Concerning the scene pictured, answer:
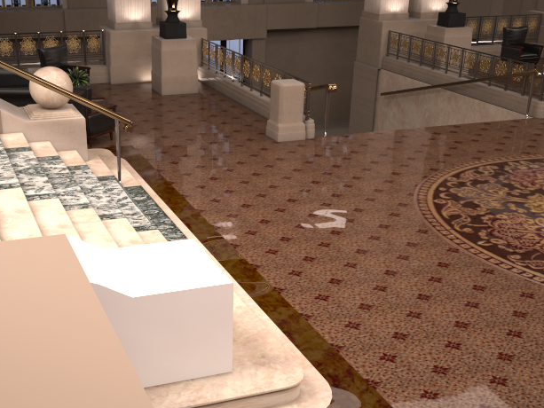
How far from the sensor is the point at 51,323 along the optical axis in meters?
4.05

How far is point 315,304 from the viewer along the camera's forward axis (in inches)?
258

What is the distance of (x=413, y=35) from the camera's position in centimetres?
1781

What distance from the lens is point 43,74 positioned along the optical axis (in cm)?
910

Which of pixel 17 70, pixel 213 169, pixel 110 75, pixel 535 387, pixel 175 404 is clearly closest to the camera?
pixel 175 404

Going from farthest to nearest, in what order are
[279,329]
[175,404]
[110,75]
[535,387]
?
[110,75], [279,329], [535,387], [175,404]

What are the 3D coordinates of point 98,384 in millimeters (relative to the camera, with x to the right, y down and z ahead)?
(-798, 830, 3502)

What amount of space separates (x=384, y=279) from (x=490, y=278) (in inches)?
38.2

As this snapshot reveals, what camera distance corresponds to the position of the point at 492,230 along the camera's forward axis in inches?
331

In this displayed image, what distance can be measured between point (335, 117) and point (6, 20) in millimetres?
10677

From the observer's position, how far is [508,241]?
26.6 feet

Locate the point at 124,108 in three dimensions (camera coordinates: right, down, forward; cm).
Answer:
(-250, -160, 1341)

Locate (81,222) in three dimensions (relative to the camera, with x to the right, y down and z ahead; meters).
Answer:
(-1.62, 0.15, 6.59)

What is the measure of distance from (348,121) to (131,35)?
12021mm

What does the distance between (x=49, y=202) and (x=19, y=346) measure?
9.92 ft

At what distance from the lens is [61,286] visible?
449 cm

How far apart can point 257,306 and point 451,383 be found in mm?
1758

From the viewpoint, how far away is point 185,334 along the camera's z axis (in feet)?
16.3

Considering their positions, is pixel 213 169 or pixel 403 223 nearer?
pixel 403 223

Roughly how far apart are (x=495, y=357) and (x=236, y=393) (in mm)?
2088

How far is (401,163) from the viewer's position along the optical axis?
1067 cm

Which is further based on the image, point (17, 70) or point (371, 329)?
point (17, 70)

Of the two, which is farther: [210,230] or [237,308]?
[210,230]
